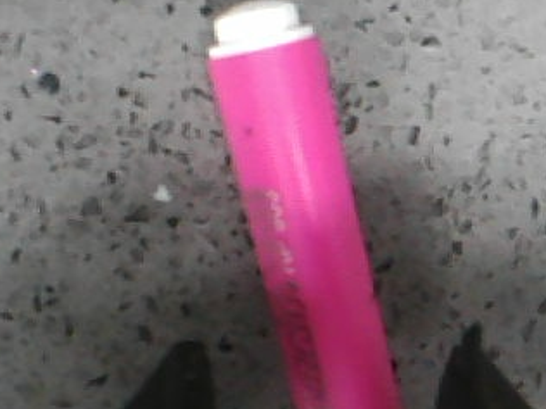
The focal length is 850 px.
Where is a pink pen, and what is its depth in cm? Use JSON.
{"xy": [268, 68], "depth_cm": 11.5}
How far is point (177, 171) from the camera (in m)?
0.128
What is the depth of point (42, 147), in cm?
12.2
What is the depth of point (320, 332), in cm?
12.0
